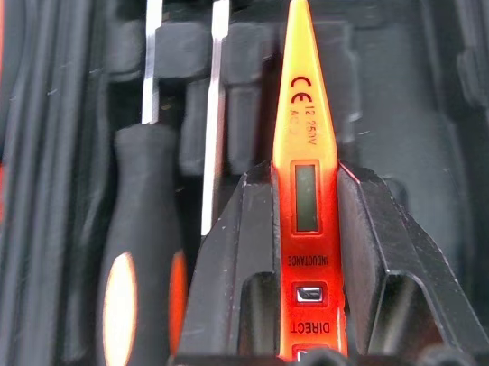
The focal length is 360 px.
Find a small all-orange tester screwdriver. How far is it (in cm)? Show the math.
Location: (305, 160)
Opposite edges: (274, 156), (337, 154)
Span in the image = √((337 − 274)² + (156 − 154)²) = 63 px
True span ≈ 1.6 cm
Distance from the camera = focal length × true span ÷ span in the image = 360 × 1.6 ÷ 63 = 9.1 cm
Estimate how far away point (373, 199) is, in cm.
7.5
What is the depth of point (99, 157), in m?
0.104
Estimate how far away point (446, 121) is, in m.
0.118
